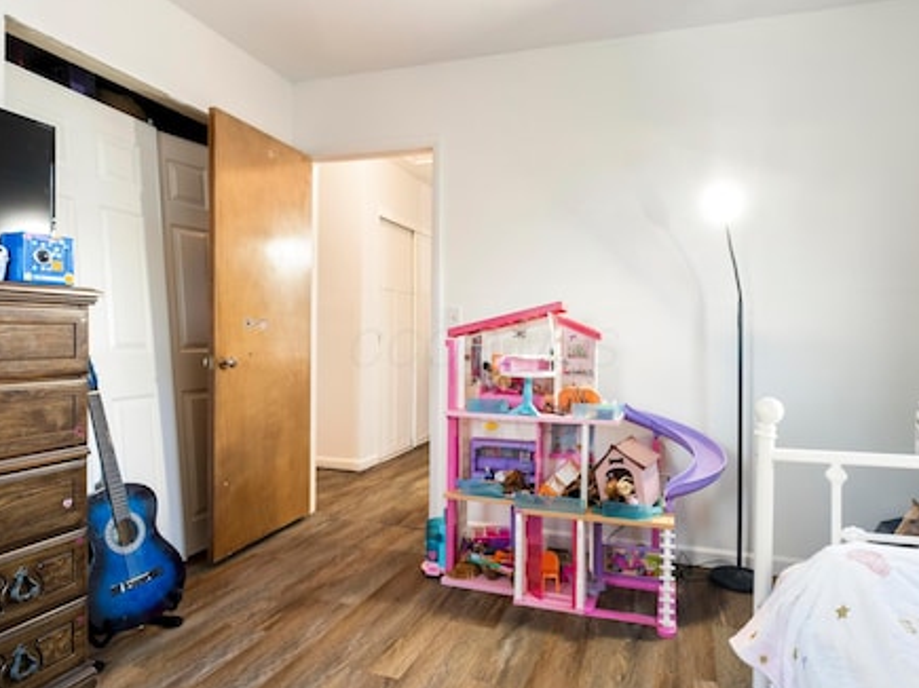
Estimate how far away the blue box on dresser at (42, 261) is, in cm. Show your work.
Edge pixels: (0, 242), (74, 242)
True span ≈ 20.8 cm
Apparent span = 74 - 0 = 74 px
Focal length ≈ 550 px
Depth = focal length × true span / apparent span = 550 × 20.8 / 74 = 154.6 cm
